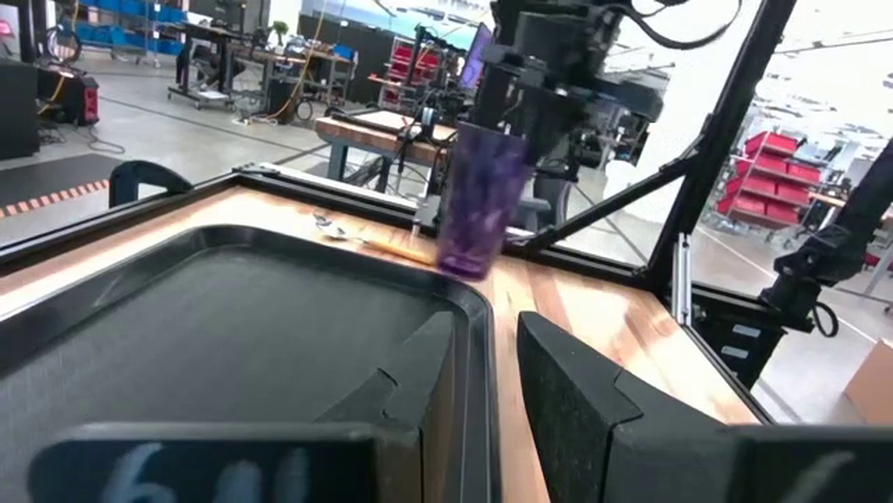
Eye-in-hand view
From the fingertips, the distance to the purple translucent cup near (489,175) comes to 36.3 cm.
